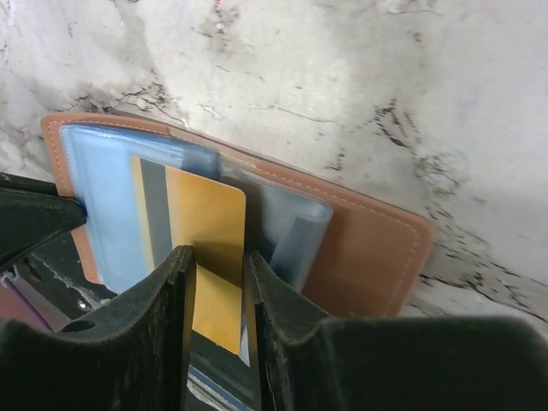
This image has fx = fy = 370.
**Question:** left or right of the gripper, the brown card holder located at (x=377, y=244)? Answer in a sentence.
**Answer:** For alignment with the brown card holder, the direction of travel is right.

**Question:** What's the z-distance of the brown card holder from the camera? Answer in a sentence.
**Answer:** The distance from the camera to the brown card holder is 11.3 centimetres.

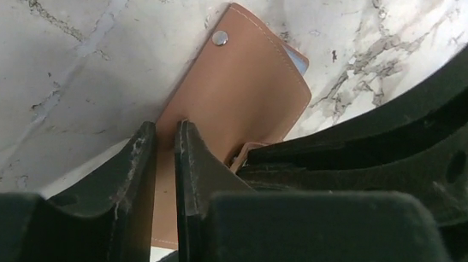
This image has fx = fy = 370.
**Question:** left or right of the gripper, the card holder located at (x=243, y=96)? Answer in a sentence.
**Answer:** For alignment with the card holder, the direction of travel is right.

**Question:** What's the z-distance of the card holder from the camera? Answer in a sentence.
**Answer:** The distance from the camera to the card holder is 16.6 centimetres.

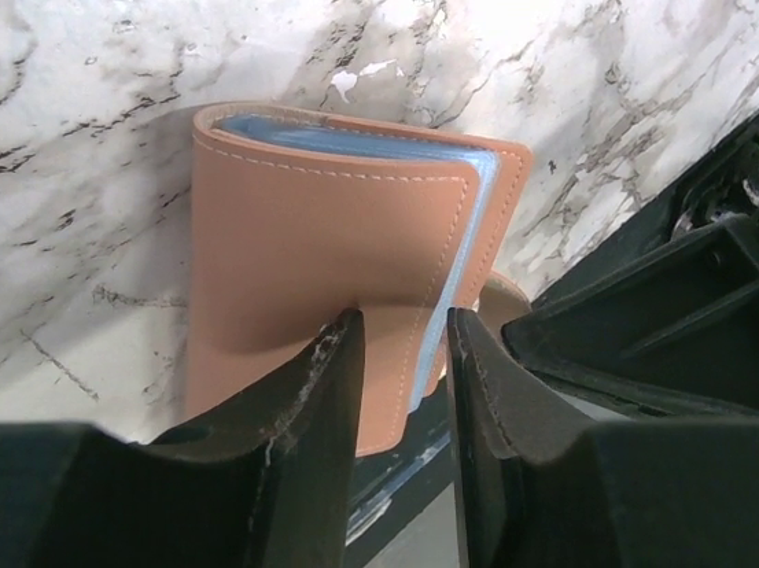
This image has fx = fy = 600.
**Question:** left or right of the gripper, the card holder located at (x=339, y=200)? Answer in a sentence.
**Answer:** For alignment with the card holder located at (x=339, y=200), the direction of travel is left.

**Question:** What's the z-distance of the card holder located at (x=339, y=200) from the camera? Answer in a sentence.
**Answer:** The distance from the camera to the card holder located at (x=339, y=200) is 12.3 centimetres.

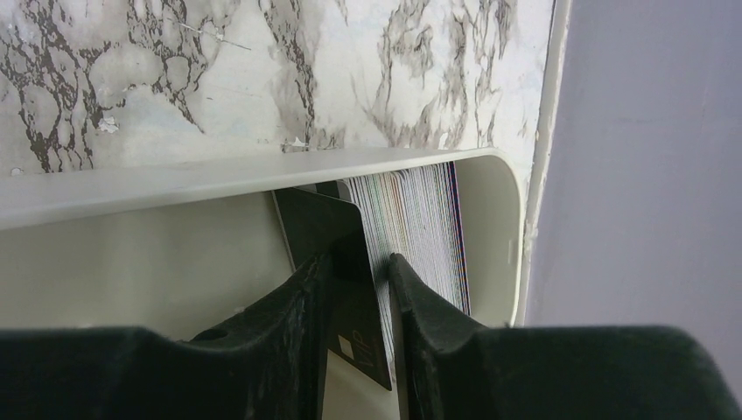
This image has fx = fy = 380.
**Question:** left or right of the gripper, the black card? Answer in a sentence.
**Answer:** For alignment with the black card, the direction of travel is left.

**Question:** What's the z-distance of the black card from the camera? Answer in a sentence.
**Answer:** The distance from the camera to the black card is 13.8 centimetres.

